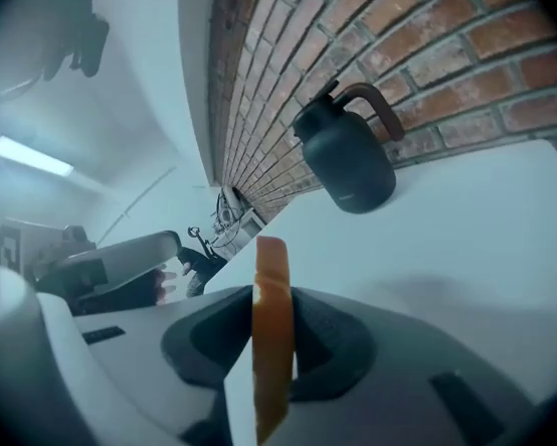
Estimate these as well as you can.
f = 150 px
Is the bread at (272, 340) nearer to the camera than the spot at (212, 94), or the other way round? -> The bread at (272, 340).
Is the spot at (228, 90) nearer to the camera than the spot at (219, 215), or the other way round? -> The spot at (228, 90).
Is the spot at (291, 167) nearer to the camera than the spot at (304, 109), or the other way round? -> The spot at (304, 109).
